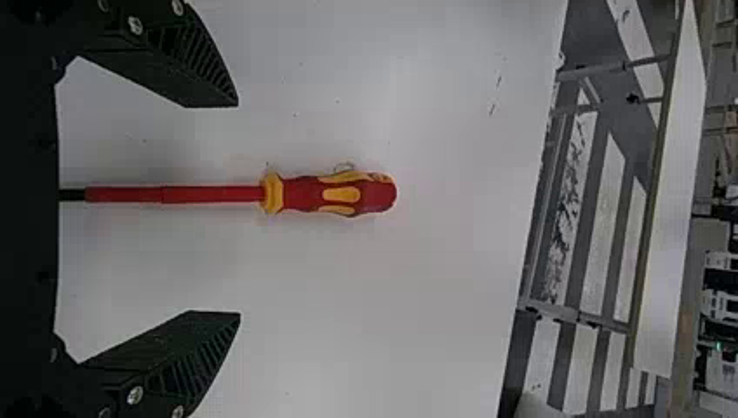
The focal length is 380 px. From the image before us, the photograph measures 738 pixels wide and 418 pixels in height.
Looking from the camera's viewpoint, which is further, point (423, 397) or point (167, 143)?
point (423, 397)

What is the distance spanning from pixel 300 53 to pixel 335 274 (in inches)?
6.28

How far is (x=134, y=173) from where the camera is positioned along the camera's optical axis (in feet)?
0.632

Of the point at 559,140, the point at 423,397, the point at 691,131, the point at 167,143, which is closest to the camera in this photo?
the point at 167,143

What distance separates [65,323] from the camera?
0.176 meters

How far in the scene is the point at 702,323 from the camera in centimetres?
710.6

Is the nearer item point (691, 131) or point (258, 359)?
point (258, 359)

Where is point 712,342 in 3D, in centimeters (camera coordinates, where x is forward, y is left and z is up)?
(691.2, -622.0, -248.5)

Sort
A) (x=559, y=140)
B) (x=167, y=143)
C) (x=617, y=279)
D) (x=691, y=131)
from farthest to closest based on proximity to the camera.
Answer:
1. (x=617, y=279)
2. (x=559, y=140)
3. (x=691, y=131)
4. (x=167, y=143)

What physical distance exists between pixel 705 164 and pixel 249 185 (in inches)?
315.18

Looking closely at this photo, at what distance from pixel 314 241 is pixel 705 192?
7.739 metres

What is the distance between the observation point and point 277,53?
0.244m

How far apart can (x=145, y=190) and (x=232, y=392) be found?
0.447 feet

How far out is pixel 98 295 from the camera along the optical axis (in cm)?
18.5

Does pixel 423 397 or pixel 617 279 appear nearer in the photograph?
pixel 423 397

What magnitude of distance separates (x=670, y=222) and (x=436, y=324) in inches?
47.03

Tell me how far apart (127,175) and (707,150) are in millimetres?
8011

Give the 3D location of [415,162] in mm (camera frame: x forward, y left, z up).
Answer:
(341, -36, 40)

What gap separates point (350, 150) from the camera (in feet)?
0.952

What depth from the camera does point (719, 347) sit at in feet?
22.335

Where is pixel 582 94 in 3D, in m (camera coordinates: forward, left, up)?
(2.593, -1.431, 0.777)

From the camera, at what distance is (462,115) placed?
1.264 ft

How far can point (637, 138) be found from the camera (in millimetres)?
3676
